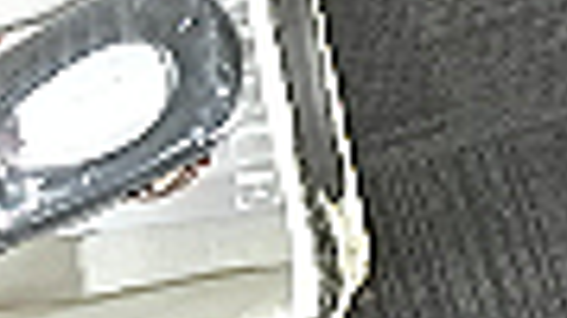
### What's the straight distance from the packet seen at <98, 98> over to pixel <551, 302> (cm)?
36 cm

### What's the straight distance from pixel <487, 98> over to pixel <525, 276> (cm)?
13 cm

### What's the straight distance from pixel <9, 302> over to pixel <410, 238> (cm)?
35 cm

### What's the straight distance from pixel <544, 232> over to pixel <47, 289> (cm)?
40 cm

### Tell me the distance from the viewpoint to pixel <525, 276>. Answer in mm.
413 mm

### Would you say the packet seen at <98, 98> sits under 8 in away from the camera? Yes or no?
no

